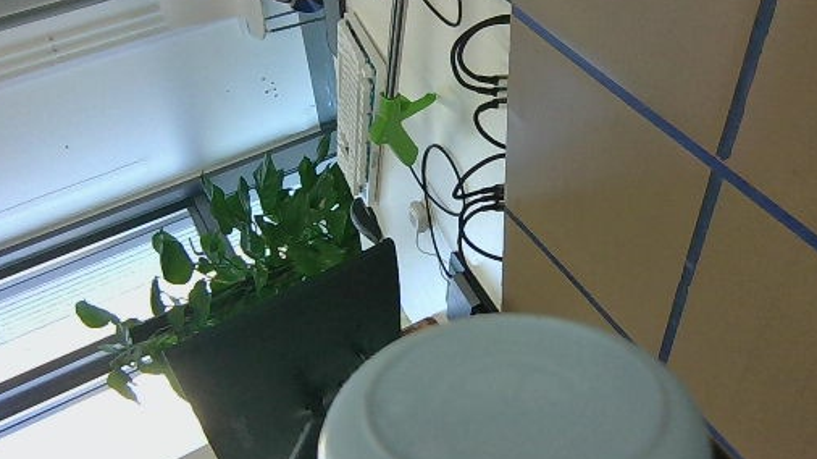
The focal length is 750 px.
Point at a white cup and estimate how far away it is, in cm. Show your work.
Pixel: (496, 442)
Edge pixels: (320, 442), (708, 442)
Apparent size = 708 - 320 = 388 px
Real size ≈ 5.9 cm
Distance = focal length · real size / apparent size = 750 · 5.9 / 388 = 11.4 cm
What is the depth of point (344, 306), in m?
1.019
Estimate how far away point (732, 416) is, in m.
0.584
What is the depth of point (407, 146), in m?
1.049
